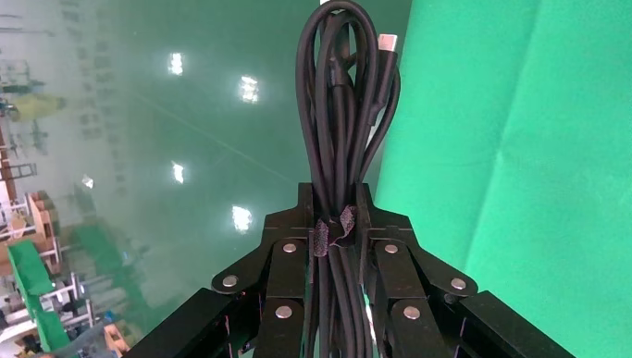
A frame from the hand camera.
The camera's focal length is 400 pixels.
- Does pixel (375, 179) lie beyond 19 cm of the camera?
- yes
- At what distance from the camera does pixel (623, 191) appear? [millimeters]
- 297 mm
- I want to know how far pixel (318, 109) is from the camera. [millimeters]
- 151 mm
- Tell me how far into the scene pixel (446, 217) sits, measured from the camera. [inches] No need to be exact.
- 16 in
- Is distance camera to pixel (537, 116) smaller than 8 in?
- no
